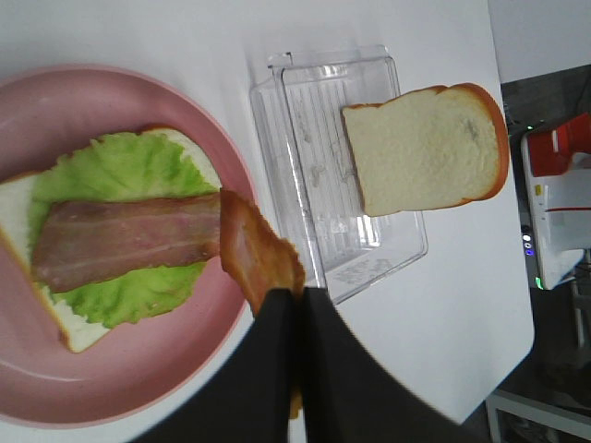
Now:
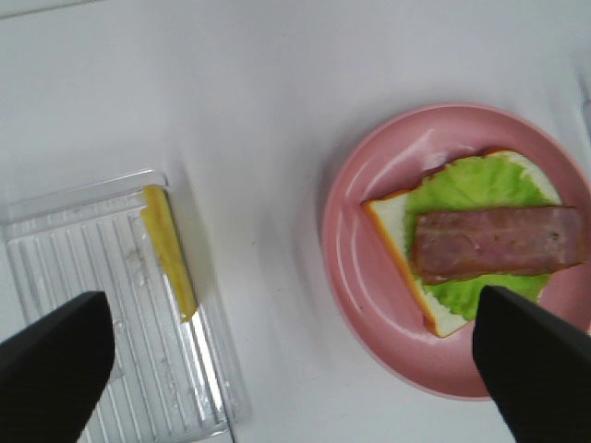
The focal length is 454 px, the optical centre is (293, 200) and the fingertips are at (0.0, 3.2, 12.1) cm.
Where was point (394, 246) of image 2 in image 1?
[14, 246]
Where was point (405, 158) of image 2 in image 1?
[39, 128]
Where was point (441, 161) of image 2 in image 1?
[91, 136]
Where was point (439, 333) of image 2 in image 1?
[73, 348]
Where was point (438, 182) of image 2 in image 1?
[79, 161]
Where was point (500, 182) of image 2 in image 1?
[158, 163]
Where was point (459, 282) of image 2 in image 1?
[101, 283]
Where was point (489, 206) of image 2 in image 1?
[144, 190]
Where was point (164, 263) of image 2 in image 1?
out of view
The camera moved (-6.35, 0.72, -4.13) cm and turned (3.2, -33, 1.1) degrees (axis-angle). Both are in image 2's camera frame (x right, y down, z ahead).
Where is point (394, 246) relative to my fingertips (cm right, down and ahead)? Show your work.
Match in image 1: (14, 246)
Lens distortion: small
With the camera's turn undone = (14, 246) rotated by (-3.2, 33, -1.1) degrees = (305, 266)
Shift in x = 305 − 394 = -89 px
Pixels from centre = 305 − 293 = 12 px
Depth = (focal length × move right − pixels from centre × move ahead) ÷ shift = (454 × (-6.35) − 12 × (-4.13)) ÷ (-89) = (-2882.9 − (-49.56)) ÷ (-89) = -2833.34 ÷ (-89) = 31.8 cm
Right of the camera = (x − centre x) × depth ÷ focal length = (394 − 293) × 31.8 ÷ 454 = 7.1 cm
Down from the camera = (y − centre y) × depth ÷ focal length = (246 − 200) × 31.8 ÷ 454 = 3.2 cm
From the fingertips = (right, down, depth) − fingertips = (7.1, 3.2, 31.8) − (0.0, 3.2, 12.1) = (7.1, 0.0, 19.7) cm
If I closed now, would that point be between the fingertips? no
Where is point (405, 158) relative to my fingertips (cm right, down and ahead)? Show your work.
Match in image 1: (39, 128)
Lens distortion: small
With the camera's turn undone = (39, 128) rotated by (-3.2, 33, -1.1) degrees = (323, 164)
Shift in x = 323 − 405 = -82 px
Pixels from centre = 323 − 293 = 30 px
Depth = (focal length × move right − pixels from centre × move ahead) ÷ shift = (454 × (-6.35) − 30 × (-4.13)) ÷ (-82) = (-2882.9 − (-123.9)) ÷ (-82) = -2759 ÷ (-82) = 33.6 cm
Right of the camera = (x − centre x) × depth ÷ focal length = (405 − 293) × 33.6 ÷ 454 = 8.3 cm
Down from the camera = (y − centre y) × depth ÷ focal length = (158 − 200) × 33.6 ÷ 454 = -3.1 cm
From the fingertips = (right, down, depth) − fingertips = (8.3, -3.1, 33.6) − (0.0, 3.2, 12.1) = (8.3, -6.3, 21.5) cm
If I closed now, would that point be between the fingertips? no
